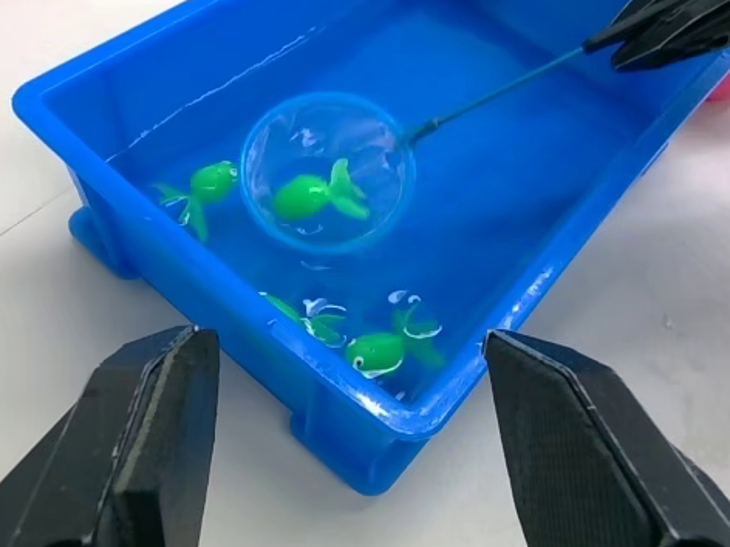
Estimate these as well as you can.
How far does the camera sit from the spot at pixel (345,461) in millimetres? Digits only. 203
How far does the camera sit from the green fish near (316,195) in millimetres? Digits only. 246
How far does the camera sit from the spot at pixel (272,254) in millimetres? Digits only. 245
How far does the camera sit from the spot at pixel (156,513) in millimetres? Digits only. 57
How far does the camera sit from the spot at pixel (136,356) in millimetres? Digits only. 75
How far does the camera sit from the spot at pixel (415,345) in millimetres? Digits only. 233
